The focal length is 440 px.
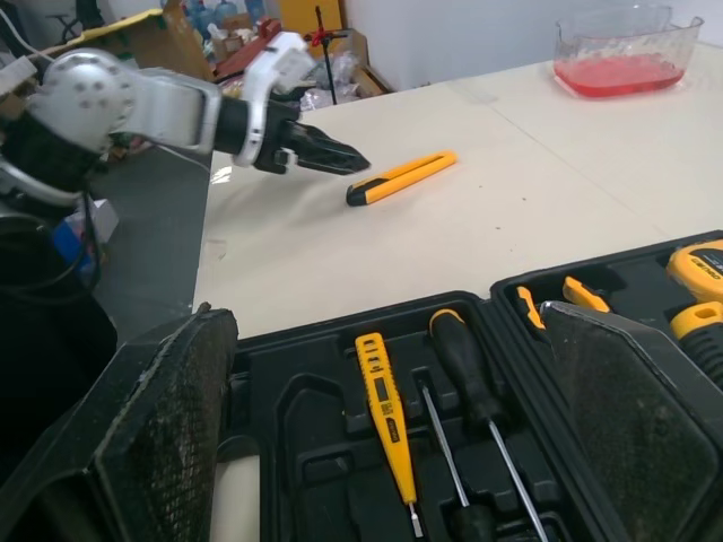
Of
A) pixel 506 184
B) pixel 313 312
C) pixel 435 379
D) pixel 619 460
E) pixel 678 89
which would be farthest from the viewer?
pixel 678 89

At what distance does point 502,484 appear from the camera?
0.213 metres

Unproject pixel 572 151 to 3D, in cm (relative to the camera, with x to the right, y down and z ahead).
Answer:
(23.7, -13.2, 49.0)

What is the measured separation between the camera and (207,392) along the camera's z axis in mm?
80

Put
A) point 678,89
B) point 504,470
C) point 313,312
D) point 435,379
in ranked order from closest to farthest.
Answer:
point 504,470
point 435,379
point 313,312
point 678,89

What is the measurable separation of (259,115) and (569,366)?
0.362 metres

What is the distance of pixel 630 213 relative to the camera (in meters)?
0.386

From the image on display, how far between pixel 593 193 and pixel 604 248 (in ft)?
0.291

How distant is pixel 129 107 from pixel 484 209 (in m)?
0.317

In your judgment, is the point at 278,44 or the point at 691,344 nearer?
the point at 691,344

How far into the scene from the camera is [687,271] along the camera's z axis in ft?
0.926

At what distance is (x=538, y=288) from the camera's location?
0.304 meters

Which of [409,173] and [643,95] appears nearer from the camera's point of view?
[409,173]

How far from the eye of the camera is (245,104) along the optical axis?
1.291ft

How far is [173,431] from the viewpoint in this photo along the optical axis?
6.5 centimetres

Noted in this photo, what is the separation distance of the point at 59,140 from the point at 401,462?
34.0 centimetres

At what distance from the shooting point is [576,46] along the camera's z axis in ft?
2.035

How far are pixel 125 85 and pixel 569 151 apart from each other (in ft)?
1.441

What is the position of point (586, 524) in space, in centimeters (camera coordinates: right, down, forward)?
(9.9, 11.0, 19.1)

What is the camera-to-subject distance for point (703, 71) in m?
0.610

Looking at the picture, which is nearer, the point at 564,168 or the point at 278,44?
the point at 278,44

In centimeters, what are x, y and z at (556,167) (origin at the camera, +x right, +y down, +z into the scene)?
(20.9, -10.9, 46.8)

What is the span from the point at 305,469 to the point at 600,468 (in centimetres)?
19.1
